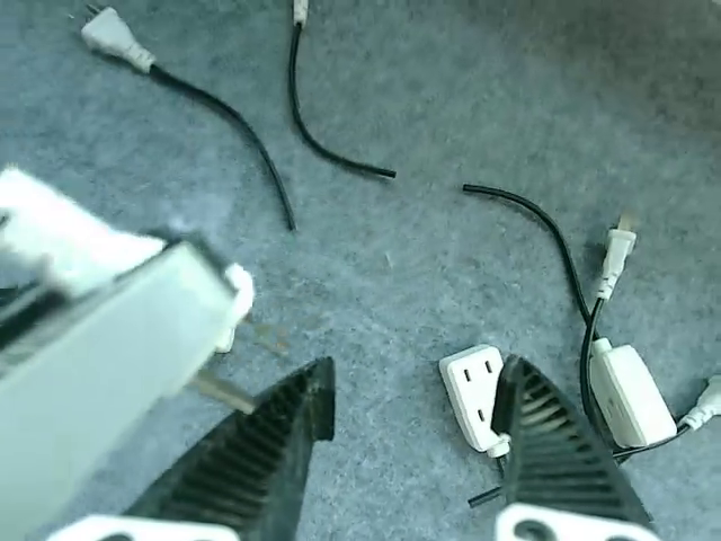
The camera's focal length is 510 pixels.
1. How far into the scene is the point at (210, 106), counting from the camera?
Estimated at 29.9 centimetres.
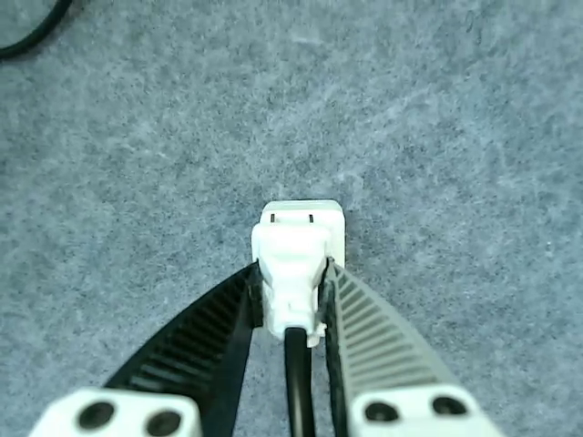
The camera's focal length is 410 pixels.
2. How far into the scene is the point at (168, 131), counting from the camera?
Estimated at 14.9 centimetres.
